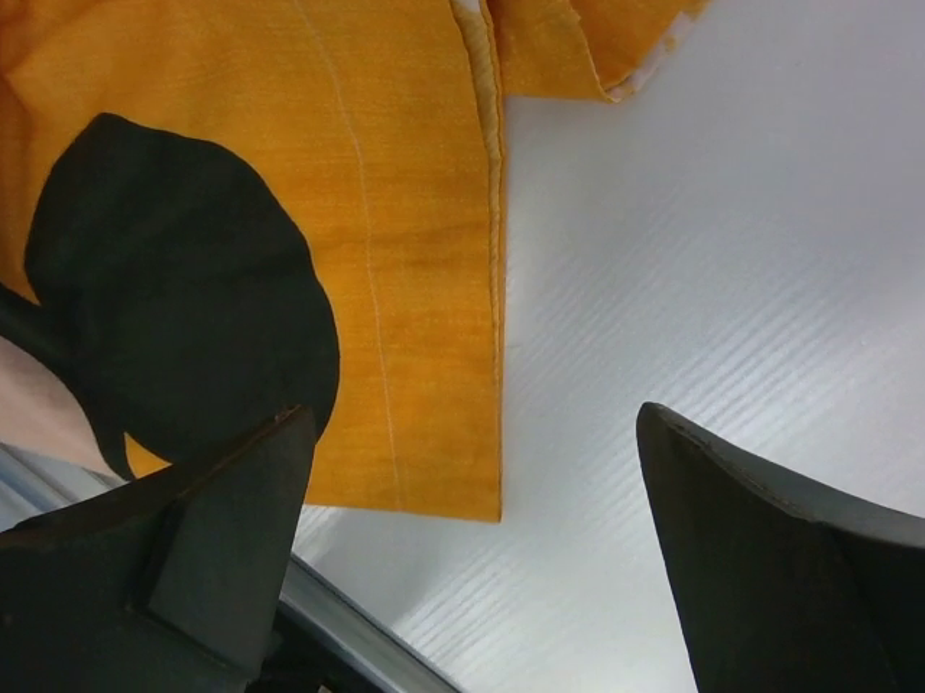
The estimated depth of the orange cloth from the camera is 19 centimeters.
